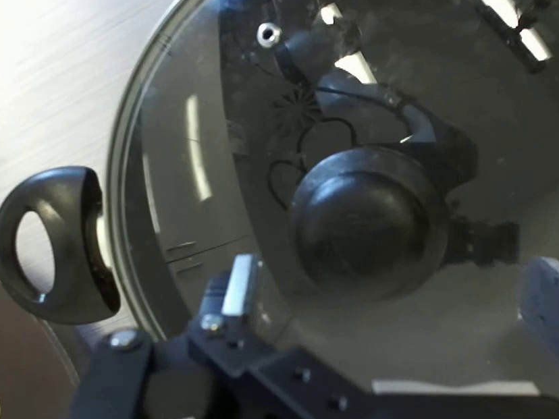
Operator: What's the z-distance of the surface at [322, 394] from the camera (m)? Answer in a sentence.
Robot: It's 0.087 meters away.
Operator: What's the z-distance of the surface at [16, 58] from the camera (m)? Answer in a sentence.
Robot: It's 0.367 meters away.
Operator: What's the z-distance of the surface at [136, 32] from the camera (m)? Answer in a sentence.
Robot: It's 0.342 meters away.
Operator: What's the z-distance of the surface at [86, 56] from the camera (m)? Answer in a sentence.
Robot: It's 0.353 meters away.
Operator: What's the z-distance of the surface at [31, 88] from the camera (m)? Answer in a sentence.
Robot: It's 0.367 meters away.
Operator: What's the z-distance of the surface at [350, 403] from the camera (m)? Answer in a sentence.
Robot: It's 0.085 meters away.
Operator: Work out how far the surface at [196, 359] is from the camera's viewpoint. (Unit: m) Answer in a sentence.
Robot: The depth is 0.112 meters.
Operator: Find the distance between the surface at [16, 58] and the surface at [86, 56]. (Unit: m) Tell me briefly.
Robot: Looks like 0.057 meters.
